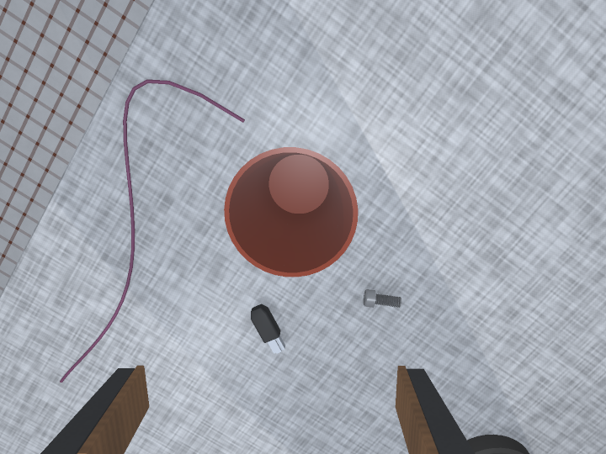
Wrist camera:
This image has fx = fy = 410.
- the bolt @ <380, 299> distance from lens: 36.4 cm.
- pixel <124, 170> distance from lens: 35.2 cm.
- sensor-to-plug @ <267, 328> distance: 37.4 cm.
